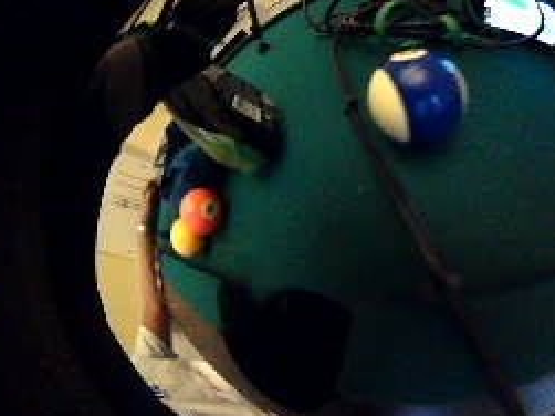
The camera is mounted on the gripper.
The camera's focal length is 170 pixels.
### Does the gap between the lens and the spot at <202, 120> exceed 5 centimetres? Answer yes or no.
Yes.

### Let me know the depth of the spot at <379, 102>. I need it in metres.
About 0.065 metres.

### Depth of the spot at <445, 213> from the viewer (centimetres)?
About 6.6 centimetres.

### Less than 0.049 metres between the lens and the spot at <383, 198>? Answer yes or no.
No.

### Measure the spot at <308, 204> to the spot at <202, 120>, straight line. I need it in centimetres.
About 10.9 centimetres.

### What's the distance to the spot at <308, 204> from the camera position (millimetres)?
About 140 millimetres.

